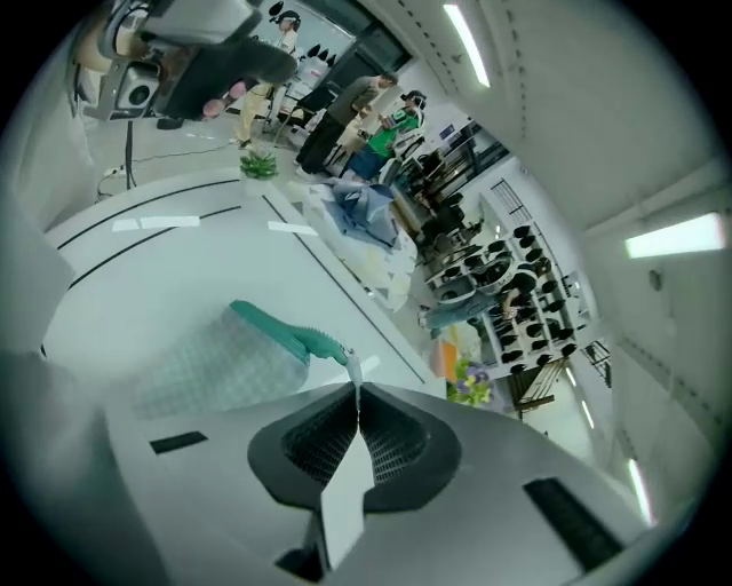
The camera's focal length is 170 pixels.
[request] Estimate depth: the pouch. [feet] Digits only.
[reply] 0.5
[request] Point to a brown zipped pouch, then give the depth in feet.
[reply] Not found
